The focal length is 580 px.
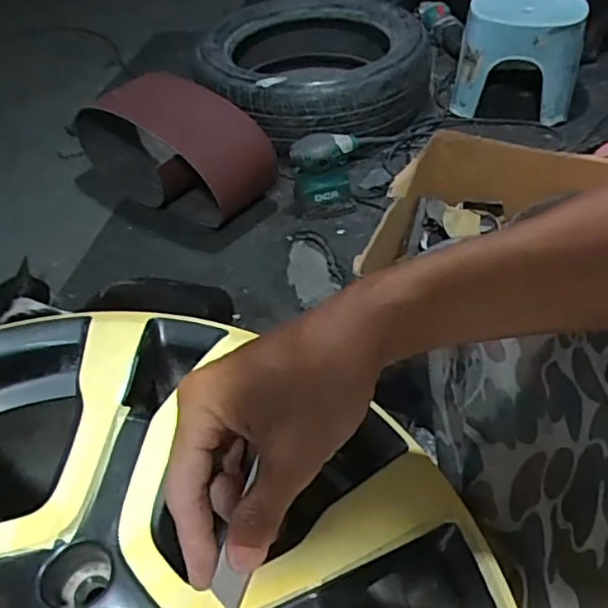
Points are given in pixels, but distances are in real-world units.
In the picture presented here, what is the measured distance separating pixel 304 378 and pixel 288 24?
58.07 inches

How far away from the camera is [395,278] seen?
10.70 inches

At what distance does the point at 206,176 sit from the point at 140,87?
18.0 cm

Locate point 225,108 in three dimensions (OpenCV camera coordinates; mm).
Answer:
(-137, -344, 1029)

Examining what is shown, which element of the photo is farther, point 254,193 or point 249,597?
point 254,193

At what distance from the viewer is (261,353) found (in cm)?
26.9

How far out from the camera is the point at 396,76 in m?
1.183

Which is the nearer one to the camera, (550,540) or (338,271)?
(550,540)

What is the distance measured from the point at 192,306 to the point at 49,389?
470 mm

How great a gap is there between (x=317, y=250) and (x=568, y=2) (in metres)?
0.768

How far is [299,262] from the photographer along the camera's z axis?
1035mm

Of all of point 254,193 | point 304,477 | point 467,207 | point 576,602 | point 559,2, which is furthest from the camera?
point 559,2

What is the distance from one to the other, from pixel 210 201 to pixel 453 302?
90.2 cm

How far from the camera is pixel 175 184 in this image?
3.538ft

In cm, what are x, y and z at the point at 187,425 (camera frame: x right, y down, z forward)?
(-5.4, 5.6, 27.0)

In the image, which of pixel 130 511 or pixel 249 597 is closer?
pixel 249 597

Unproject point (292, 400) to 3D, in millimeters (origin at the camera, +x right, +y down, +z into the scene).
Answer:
(-5, 42, 254)

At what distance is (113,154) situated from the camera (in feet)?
4.078

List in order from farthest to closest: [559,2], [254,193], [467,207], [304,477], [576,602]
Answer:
[559,2] → [254,193] → [467,207] → [576,602] → [304,477]

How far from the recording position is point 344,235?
1069 mm

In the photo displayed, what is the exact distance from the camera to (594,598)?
1.059ft

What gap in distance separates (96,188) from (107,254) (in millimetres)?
223

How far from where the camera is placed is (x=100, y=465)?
1.128ft
